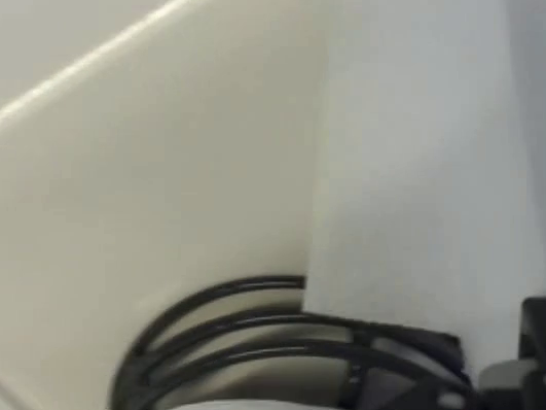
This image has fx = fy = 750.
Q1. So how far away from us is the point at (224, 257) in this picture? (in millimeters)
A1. Roughly 271 mm from the viewpoint.

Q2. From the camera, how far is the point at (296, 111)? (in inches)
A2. Around 9.4 in.

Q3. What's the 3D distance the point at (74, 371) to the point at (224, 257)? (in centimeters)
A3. I'd say 8.4 cm.

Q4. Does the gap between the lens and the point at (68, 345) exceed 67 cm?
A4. No

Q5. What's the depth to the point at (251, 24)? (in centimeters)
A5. It's about 22.8 cm away.

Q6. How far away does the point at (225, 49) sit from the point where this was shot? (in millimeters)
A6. 233 mm from the camera.

